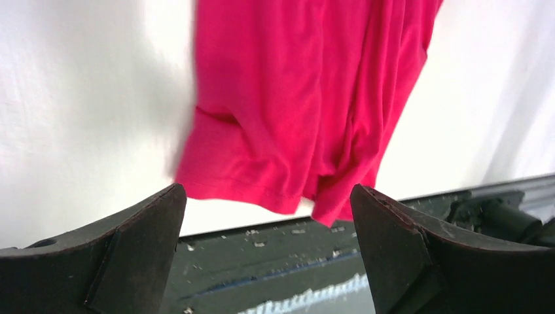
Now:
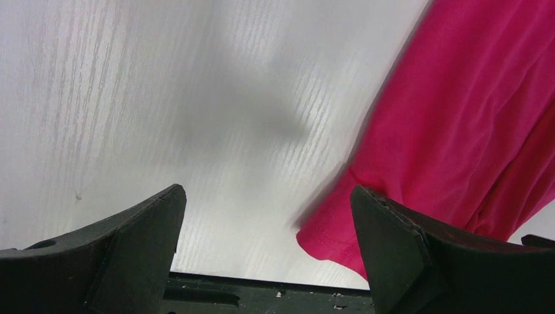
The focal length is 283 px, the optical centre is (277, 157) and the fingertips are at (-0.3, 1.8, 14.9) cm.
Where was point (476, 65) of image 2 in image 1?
out of view
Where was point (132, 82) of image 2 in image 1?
out of view
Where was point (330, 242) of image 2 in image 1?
[206, 180]
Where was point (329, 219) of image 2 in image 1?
[195, 159]
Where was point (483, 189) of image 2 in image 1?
[344, 94]
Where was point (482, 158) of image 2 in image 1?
[324, 62]
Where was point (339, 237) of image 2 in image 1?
[211, 173]
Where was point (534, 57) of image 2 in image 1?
out of view
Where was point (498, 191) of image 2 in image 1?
[359, 93]
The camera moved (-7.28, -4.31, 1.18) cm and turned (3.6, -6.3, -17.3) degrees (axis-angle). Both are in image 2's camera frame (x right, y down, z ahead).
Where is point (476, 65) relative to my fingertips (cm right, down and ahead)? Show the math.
Match in image 1: out of view, so can't triangulate
Depth ≈ 17.6 cm
Right of the camera = (x − centre x) × depth / focal length = (476 − 277) × 17.6 / 283 = 12.4 cm
Down from the camera = (y − centre y) × depth / focal length = (65 − 157) × 17.6 / 283 = -5.7 cm
Offset = (right, down, depth) − fingertips = (12.4, -5.7, 17.6) − (-0.3, 1.8, 14.9) = (12.7, -7.5, 2.7) cm
Is that point where the fingertips would close? no
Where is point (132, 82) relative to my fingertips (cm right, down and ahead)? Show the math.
Match in image 1: out of view, so can't triangulate
Depth ≈ 14.4 cm
Right of the camera = (x − centre x) × depth / focal length = (132 − 277) × 14.4 / 283 = -7.4 cm
Down from the camera = (y − centre y) × depth / focal length = (82 − 157) × 14.4 / 283 = -3.8 cm
Offset = (right, down, depth) − fingertips = (-7.4, -3.8, 14.4) − (-0.3, 1.8, 14.9) = (-7.1, -5.6, -0.5) cm
Is that point where the fingertips would close? no
